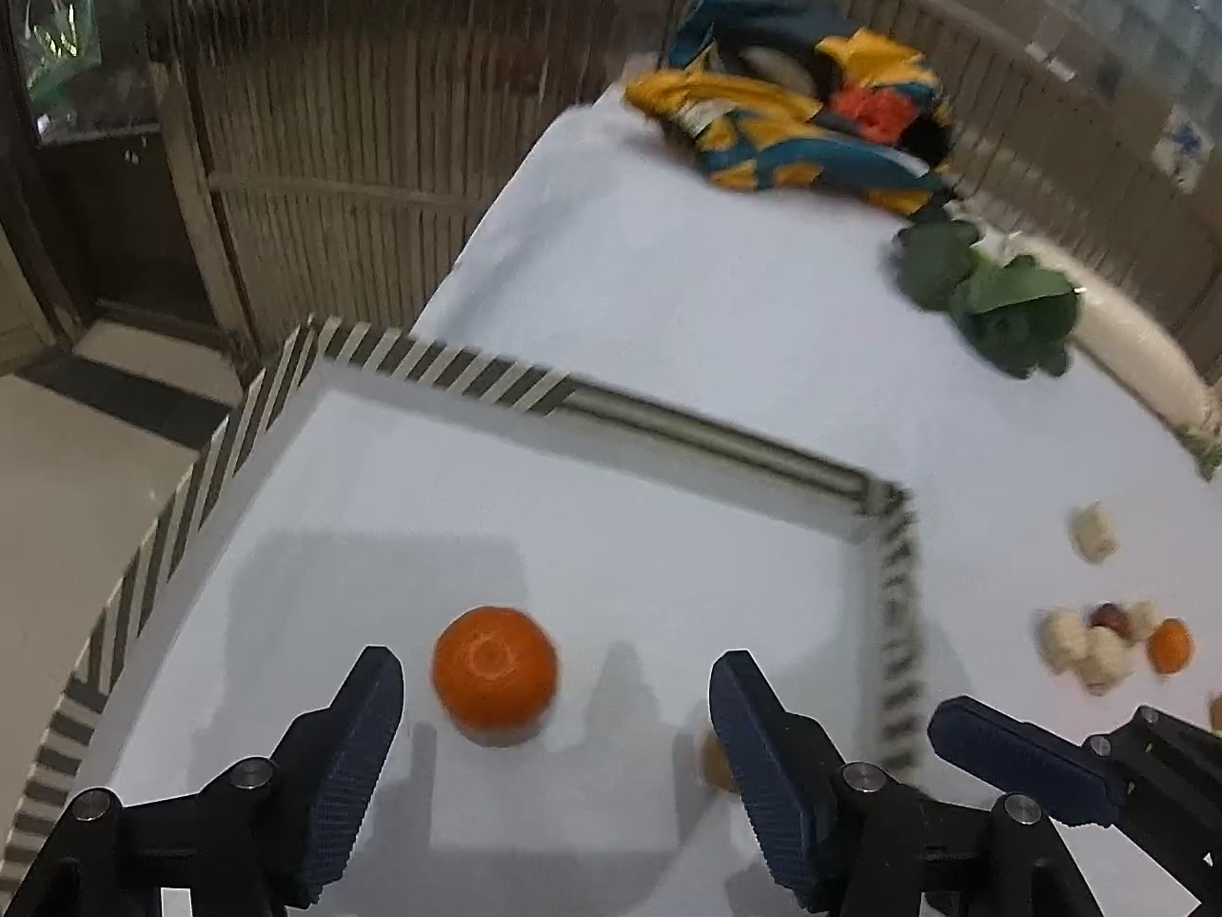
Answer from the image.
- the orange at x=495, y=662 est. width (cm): 3.3
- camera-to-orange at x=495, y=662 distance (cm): 14.4
